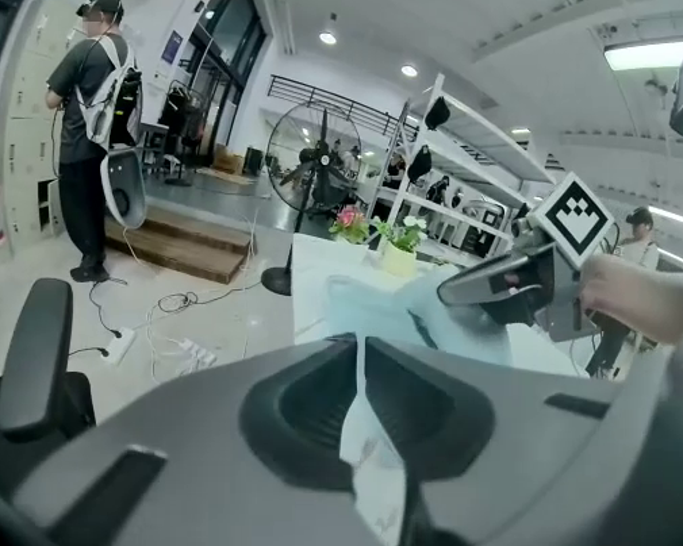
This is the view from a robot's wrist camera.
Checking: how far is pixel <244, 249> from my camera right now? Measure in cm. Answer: 170.8 centimetres
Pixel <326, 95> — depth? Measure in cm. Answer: 516.7 centimetres
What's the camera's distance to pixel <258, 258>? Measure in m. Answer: 1.960 metres
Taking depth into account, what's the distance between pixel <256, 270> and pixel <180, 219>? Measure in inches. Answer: 36.1 inches
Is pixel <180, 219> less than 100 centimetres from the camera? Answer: no
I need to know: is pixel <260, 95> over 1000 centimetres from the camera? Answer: no
